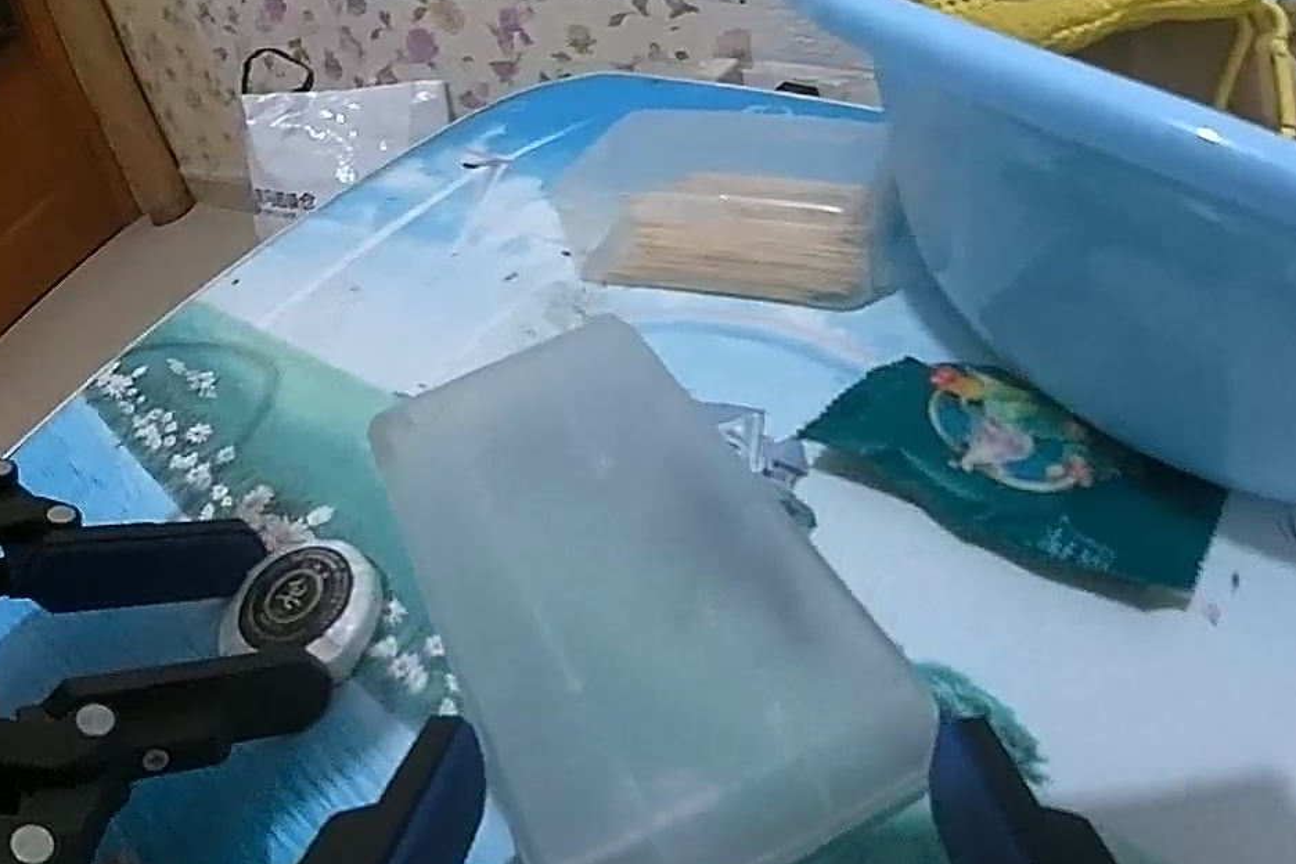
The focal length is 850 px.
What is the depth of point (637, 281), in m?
0.238
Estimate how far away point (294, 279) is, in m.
0.276
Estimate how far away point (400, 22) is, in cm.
100.7
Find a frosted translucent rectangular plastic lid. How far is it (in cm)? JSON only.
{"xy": [684, 705], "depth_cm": 11.4}
